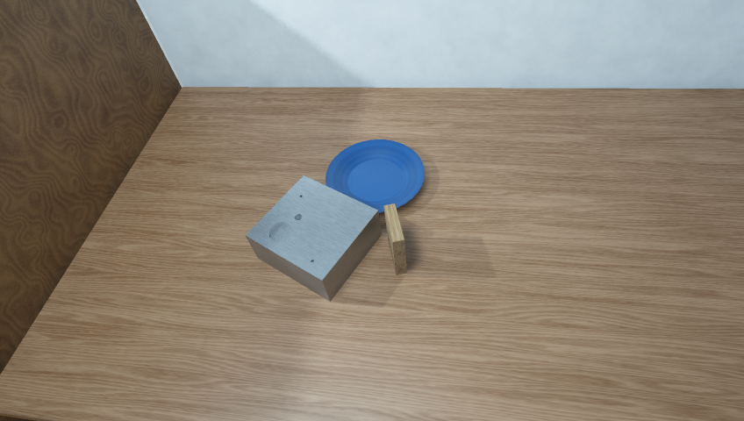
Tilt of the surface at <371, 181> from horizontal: 0°
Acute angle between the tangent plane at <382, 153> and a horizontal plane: 23°
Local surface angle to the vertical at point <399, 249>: 0°
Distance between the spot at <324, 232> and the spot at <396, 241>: 5.4 inches
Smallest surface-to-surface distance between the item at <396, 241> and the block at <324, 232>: 0.7 inches
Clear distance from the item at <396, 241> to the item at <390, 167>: 2.1 inches
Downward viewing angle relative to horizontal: 52°
